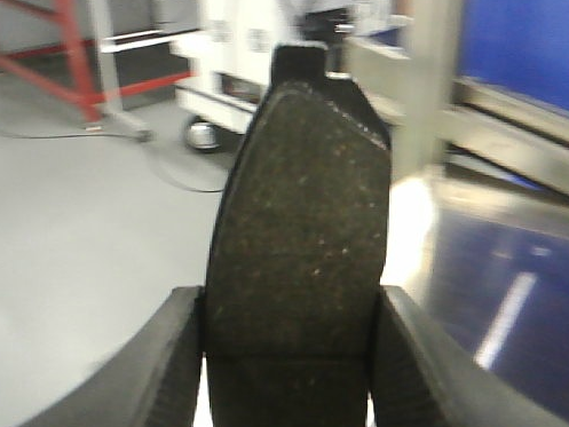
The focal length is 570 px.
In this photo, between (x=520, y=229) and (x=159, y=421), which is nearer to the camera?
(x=159, y=421)

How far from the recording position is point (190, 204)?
7.771 ft

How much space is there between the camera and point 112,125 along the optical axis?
309.0cm

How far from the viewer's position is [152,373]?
0.083 metres

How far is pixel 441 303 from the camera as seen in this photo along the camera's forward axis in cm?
52.8

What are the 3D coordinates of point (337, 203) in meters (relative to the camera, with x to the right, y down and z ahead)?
(0.011, -0.002, 0.118)

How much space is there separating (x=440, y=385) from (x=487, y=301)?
0.483 meters

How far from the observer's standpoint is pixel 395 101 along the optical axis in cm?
81.6

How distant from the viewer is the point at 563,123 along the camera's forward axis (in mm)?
667

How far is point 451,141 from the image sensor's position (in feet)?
2.457

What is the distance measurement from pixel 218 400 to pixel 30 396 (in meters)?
1.592

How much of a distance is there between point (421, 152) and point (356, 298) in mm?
690

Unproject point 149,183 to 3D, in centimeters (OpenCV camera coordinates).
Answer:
(-60.4, -13.3, 252.4)

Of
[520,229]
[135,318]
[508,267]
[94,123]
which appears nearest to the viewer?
[508,267]

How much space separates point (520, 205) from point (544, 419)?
2.143 ft

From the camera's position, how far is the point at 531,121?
0.691 meters

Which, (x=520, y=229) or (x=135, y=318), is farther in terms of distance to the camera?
(x=135, y=318)

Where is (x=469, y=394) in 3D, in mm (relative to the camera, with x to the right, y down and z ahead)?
(25, 24, 78)

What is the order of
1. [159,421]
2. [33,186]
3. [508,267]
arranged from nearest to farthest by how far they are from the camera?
[159,421] < [508,267] < [33,186]

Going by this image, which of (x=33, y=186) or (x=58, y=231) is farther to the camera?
(x=33, y=186)

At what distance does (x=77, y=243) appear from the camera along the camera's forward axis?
212.3cm

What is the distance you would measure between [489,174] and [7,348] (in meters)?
1.477

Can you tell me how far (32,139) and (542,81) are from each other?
277.0 cm
